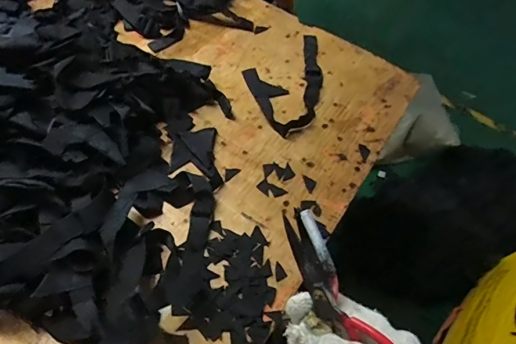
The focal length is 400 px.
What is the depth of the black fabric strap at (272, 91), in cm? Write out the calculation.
Endpoints: (244, 82), (317, 39)
True size ≈ 14.3 cm
Size in pixels = sqrt((317 - 244)^2 + (82 - 39)^2) = 85 px
Distance from the camera = focal length * true size / size in pixels = 400 * 14.3 / 85 = 67.3 cm
